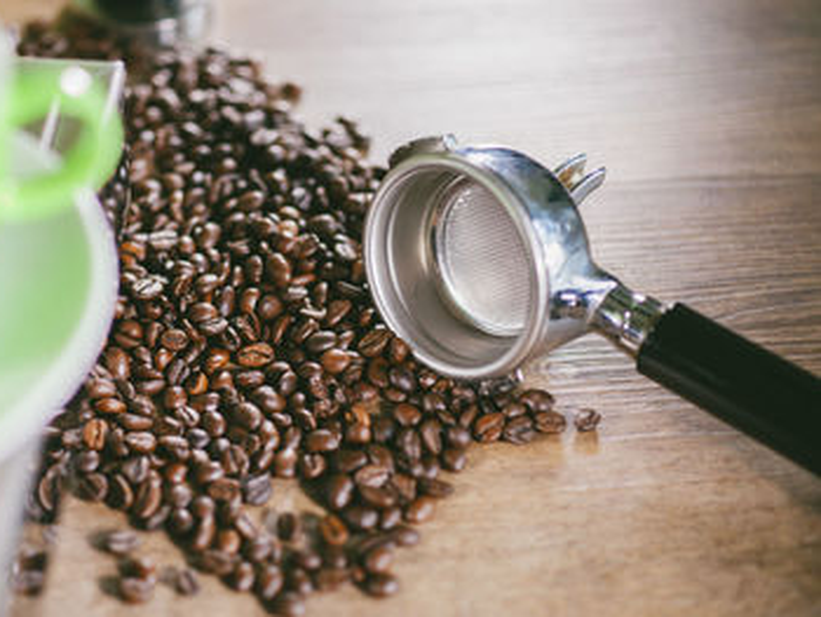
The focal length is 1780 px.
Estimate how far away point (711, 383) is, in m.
0.522
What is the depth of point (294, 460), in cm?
55.9
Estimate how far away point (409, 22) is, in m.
0.774
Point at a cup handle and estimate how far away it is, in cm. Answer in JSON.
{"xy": [78, 156], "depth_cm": 44.1}
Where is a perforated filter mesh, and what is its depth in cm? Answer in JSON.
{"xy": [484, 261], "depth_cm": 57.9}
